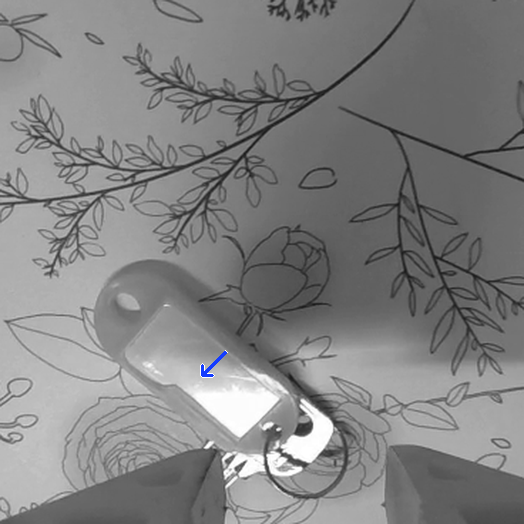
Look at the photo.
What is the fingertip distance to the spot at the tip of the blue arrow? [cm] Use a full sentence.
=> Measured from the fingertips, the spot at the tip of the blue arrow is 3.2 centimetres away.
